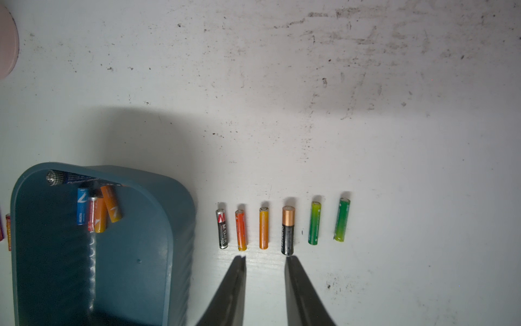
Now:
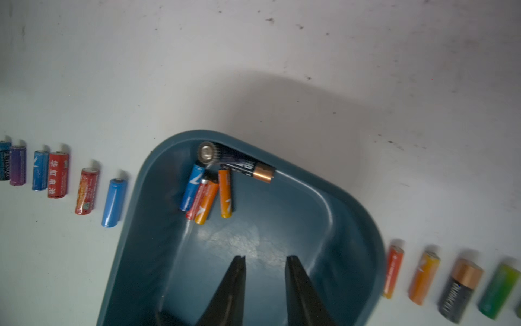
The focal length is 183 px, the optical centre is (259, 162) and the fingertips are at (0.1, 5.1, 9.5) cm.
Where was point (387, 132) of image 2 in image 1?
[209, 127]
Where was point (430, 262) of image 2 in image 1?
[260, 214]
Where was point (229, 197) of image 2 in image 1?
[114, 206]
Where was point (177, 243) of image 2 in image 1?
[89, 252]
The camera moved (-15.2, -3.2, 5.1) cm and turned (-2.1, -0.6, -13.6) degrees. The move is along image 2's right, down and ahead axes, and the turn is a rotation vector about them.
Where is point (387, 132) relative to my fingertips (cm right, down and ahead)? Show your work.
Match in image 1: (209, 127)
Lens distortion: small
Without the rotation = (209, 127) rotated by (2.1, 0.6, 13.6) degrees = (221, 109)
Shift in x = 221 - 387 = -166 px
Pixels from centre = 221 - 259 = -38 px
Depth = (focal length * move right - pixels from centre * move ahead) / shift = (183 * (-15.2) - (-38) * 5.1) / (-166) = (-2781.6 - (-193.8)) / (-166) = -2587.8 / (-166) = 15.6 cm
Right of the camera: about 10.9 cm
Down from the camera: about -2.4 cm
From the fingertips = (right, down, depth) - fingertips = (10.9, -2.4, 15.6) - (0.1, 5.1, 9.5) = (10.8, -7.5, 6.1) cm
Is that point where the fingertips would close? no
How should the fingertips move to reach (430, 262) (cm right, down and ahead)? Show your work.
Match in image 1: (260, 214)
Lens distortion: small
Without the rotation = (260, 214) rotated by (2.1, 0.6, 13.6) degrees = (251, 206)
Shift in x = 251 - 430 = -179 px
Pixels from centre = 251 - 259 = -8 px
Depth = (focal length * move right - pixels from centre * move ahead) / shift = (183 * (-15.2) - (-8) * 5.1) / (-179) = (-2781.6 - (-40.8)) / (-179) = -2740.8 / (-179) = 15.3 cm
Right of the camera: about 14.3 cm
Down from the camera: about 7.8 cm
From the fingertips = (right, down, depth) - fingertips = (14.3, 7.8, 15.3) - (0.1, 5.1, 9.5) = (14.2, 2.7, 5.8) cm
Is that point where the fingertips would close? no
